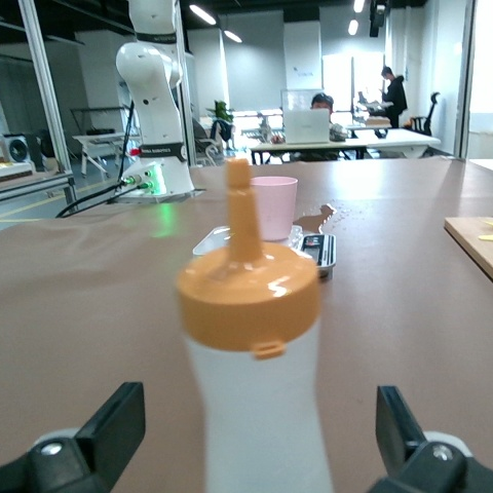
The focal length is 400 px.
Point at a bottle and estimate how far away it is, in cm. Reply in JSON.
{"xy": [250, 293], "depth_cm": 12.4}
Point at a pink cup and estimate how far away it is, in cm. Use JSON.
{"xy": [274, 190], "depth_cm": 54.0}
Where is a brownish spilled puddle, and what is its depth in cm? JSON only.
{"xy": [311, 223], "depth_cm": 79.7}
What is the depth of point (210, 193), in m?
1.134
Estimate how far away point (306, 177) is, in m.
1.361
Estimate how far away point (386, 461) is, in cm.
13.2
